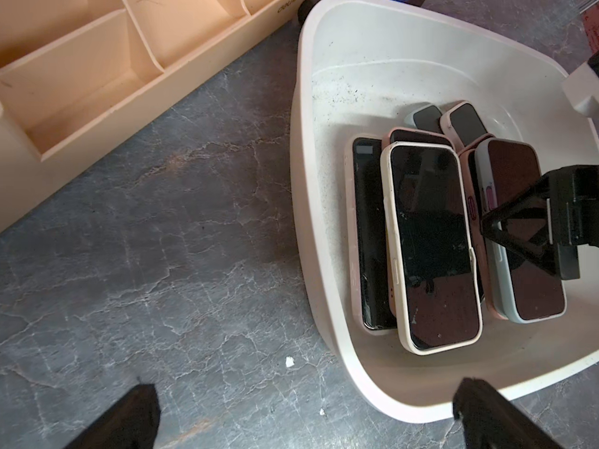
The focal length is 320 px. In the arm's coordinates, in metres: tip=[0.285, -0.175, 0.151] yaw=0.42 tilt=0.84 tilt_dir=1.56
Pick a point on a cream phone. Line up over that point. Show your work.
Cream phone: pixel (430, 246)
Going straight down, the gripper lands at: (223, 349)
Error right in the picture ≈ 0.144 m
Error up in the picture ≈ 0.069 m
Picture right, in the arm's axes = (cos(yaw), sin(yaw)) = (cos(0.42), sin(0.42)) = (0.913, 0.408)
Picture up, in the arm's axes = (-sin(yaw), cos(yaw)) = (-0.408, 0.913)
Move = error right × picture right + error up × picture up = 0.144 × (0.913, 0.408) + 0.069 × (-0.408, 0.913) = (0.103, 0.122) m
Target = tip + move = (0.285, -0.175) + (0.103, 0.122) = (0.388, -0.053) m
Distance to move = √(0.103² + 0.122²) = 0.160 m
Lined up already (within 0.02 m)? 0.160 ≥ 0.02, so no
